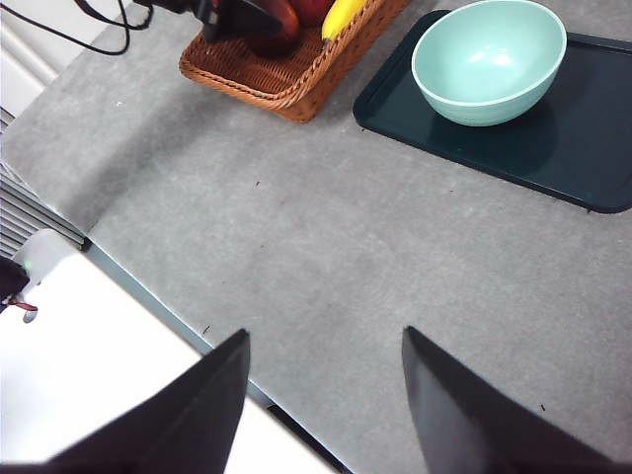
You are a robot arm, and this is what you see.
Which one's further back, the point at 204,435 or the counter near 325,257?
counter near 325,257

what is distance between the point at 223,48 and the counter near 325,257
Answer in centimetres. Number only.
31.1

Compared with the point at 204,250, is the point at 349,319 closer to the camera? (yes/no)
yes

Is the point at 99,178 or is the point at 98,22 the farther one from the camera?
point at 98,22

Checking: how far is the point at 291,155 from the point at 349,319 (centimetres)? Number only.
19.5

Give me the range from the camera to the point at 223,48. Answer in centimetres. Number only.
54.1

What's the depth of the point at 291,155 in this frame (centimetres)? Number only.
46.9

